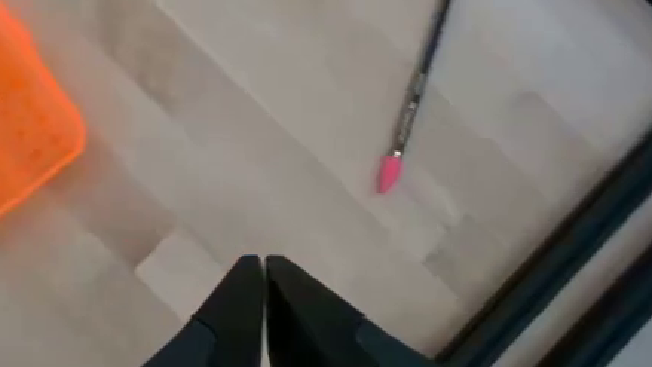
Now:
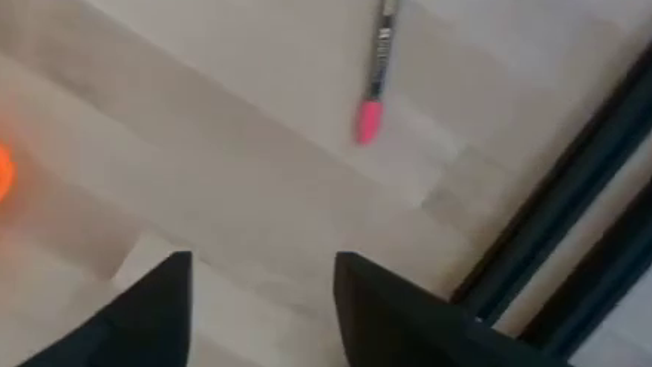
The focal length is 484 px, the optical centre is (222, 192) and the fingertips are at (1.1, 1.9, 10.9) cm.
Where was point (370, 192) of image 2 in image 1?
[379, 237]
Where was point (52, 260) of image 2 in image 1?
[87, 236]
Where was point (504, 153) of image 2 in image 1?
[497, 229]
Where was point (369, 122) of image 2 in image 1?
[388, 174]
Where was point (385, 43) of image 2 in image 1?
[411, 114]
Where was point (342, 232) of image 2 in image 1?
[349, 268]
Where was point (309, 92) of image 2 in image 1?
[343, 139]
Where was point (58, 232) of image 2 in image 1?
[100, 211]
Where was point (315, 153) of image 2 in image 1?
[339, 191]
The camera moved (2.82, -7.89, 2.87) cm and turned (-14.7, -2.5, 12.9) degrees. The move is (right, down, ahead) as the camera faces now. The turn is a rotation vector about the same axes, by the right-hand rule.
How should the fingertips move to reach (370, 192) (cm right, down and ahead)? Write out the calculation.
In image 1: (379, 237)
Lens distortion: small
Corrected for the turn = (379, 237) rotated by (14.7, 2.5, -12.9) degrees = (398, 72)
Parallax in y = 72 - 192 = -120 px
Pixels from centre = 72 - 192 = -120 px
Depth = (focal length * move down - pixels from centre * move ahead) / parallax = (484 * (-7.89) - (-120) * 2.87) / (-120) = (-3818.76 - (-344.4)) / (-120) = -3474.36 / (-120) = 29.0 cm
Right of the camera = (x - centre x) * depth / focal length = (370 - 222) * 29.0 / 484 = 8.9 cm
Down from the camera = (y - centre y) * depth / focal length = (192 - 192) * 29.0 / 484 = 0.0 cm
From the fingertips = (right, down, depth) - fingertips = (8.9, 0.0, 29.0) - (1.1, 1.9, 10.9) = (7.8, -1.9, 18.1) cm
Would closing now pinch that exact spot? no
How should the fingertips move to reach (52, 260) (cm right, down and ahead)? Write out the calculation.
In image 1: (87, 236)
Lens distortion: small
Corrected for the turn = (87, 236) rotated by (14.7, 2.5, -12.9) degrees = (108, 139)
Parallax in y = 139 - 260 = -121 px
Pixels from centre = 139 - 192 = -53 px
Depth = (focal length * move down - pixels from centre * move ahead) / parallax = (484 * (-7.89) - (-53) * 2.87) / (-121) = (-3818.76 - (-152.11)) / (-121) = -3666.65 / (-121) = 30.3 cm
Right of the camera = (x - centre x) * depth / focal length = (52 - 222) * 30.3 / 484 = -10.6 cm
Down from the camera = (y - centre y) * depth / focal length = (260 - 192) * 30.3 / 484 = 4.3 cm
From the fingertips = (right, down, depth) - fingertips = (-10.6, 4.3, 30.3) - (1.1, 1.9, 10.9) = (-11.7, 2.4, 19.4) cm
Would closing now pinch that exact spot? no
